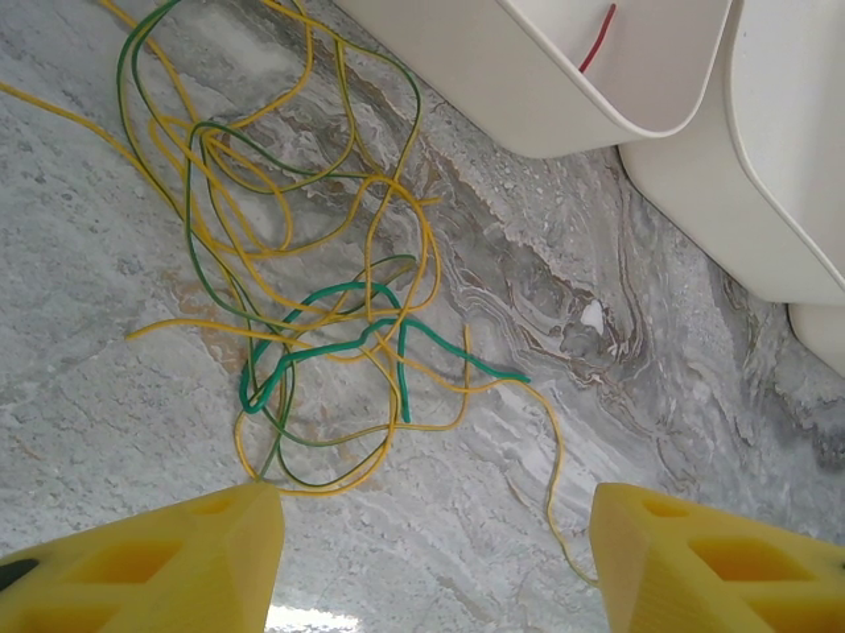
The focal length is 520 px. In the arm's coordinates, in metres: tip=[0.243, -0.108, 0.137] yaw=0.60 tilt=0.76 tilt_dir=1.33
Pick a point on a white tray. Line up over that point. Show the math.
White tray: pixel (503, 58)
Spot straight below the gripper: (245, 420)
Offset right in the image ≈ 0.076 m
Offset up in the image ≈ 0.134 m
Image right, in the arm's axes = (cos(yaw), sin(yaw)) = (cos(0.60), sin(0.60)) = (0.825, 0.565)
Image up, in the arm's axes = (-sin(yaw), cos(yaw)) = (-0.565, 0.825)
Move = offset right × image right + offset up × image up = 0.076 × (0.825, 0.565) + 0.134 × (-0.565, 0.825) = (-0.013, 0.153) m
Goal = tip + move = (0.243, -0.108) + (-0.013, 0.153) = (0.230, 0.045) m
Distance to move = √((-0.013)² + 0.153²) = 0.154 m
Lined up before moving (within 0.02 m)? 0.154 ≥ 0.02, so no
